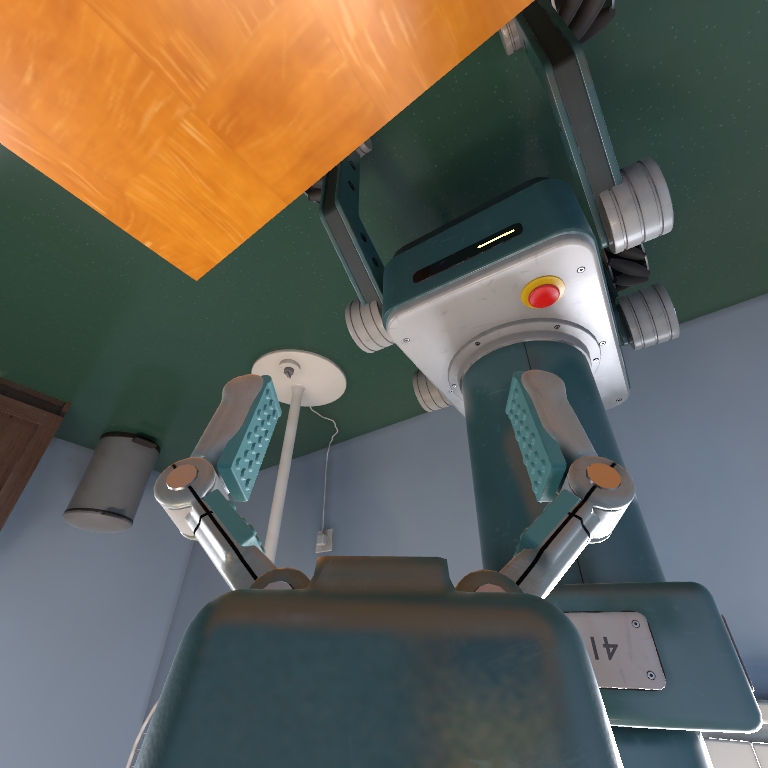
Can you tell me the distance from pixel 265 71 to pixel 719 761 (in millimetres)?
1295

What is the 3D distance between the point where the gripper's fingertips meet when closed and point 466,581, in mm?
62

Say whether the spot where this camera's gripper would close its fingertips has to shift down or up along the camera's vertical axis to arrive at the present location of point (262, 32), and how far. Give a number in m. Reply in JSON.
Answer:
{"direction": "up", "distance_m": 0.247}

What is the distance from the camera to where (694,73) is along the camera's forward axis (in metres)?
0.65

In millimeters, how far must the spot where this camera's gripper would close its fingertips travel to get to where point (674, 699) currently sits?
281

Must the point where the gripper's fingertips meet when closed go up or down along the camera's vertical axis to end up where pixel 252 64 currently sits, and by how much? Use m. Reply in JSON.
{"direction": "up", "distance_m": 0.237}

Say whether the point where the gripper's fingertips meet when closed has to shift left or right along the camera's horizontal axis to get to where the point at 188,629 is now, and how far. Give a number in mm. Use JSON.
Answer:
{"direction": "left", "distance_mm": 30}

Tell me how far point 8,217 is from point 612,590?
1294 millimetres

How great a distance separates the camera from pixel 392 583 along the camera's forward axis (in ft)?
0.20

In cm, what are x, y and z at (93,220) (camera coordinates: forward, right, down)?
(89.5, -66.0, -37.1)

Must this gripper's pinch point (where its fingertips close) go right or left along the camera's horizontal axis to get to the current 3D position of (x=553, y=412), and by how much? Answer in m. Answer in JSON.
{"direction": "right", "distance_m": 0.040}

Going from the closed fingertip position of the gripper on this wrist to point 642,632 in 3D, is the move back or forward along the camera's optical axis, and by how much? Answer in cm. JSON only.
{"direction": "forward", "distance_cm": 13.8}

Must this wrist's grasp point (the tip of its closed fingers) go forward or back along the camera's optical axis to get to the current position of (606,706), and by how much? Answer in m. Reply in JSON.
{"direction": "forward", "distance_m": 0.125}

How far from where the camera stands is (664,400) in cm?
105.8

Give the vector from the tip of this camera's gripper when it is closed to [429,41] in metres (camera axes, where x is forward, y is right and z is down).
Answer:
(0.157, 0.030, -0.243)

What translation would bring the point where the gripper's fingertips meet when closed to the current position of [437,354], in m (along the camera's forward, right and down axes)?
(0.423, 0.071, -0.043)

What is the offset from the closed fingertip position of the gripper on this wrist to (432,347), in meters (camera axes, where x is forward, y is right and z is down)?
(0.411, 0.063, -0.051)

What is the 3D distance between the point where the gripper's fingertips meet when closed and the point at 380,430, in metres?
1.55

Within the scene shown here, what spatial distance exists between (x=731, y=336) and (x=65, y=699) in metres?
2.59

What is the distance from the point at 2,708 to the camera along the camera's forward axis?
1.40m
